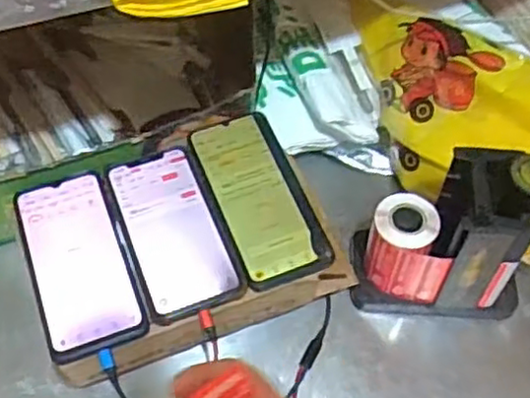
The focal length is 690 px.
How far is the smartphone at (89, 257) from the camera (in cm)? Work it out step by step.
Edge pixels: (52, 182), (100, 350)
Real size parallel to the image plane: about 14.2 cm
Apparent size = sqrt((100 - 52)^2 + (350 - 182)^2) = 175 px
Distance from the camera = focal length * real size / apparent size = 690 * 14.2 / 175 = 56.0 cm
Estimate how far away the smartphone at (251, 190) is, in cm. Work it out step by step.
Edge pixels: (227, 121), (296, 279)
Real size parallel to the image plane: about 14.7 cm
Apparent size = sqrt((296 - 227)^2 + (279 - 121)^2) = 172 px
Distance from the camera = focal length * real size / apparent size = 690 * 14.7 / 172 = 59.0 cm
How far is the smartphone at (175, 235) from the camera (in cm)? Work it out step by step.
Edge pixels: (150, 157), (202, 309)
Real size parallel to the image plane: about 13.4 cm
Apparent size = sqrt((202 - 150)^2 + (309 - 157)^2) = 161 px
Distance from the camera = focal length * real size / apparent size = 690 * 13.4 / 161 = 57.4 cm
